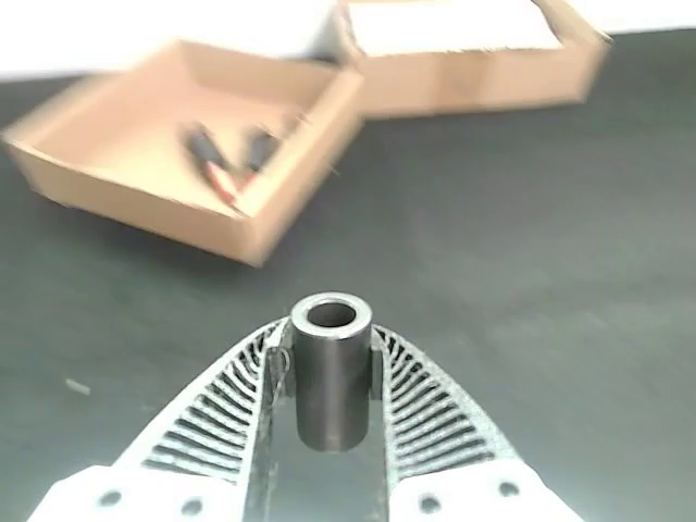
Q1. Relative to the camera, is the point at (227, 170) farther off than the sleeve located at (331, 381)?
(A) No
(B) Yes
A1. B

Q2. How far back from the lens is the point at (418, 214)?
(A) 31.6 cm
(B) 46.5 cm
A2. A

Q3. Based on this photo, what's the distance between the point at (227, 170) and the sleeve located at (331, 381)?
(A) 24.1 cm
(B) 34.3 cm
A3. A

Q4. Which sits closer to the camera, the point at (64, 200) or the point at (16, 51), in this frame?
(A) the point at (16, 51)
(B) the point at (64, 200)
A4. B

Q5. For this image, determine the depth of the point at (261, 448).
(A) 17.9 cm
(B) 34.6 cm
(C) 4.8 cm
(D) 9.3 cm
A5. D

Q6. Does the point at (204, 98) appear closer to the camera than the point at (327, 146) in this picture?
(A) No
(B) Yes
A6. A

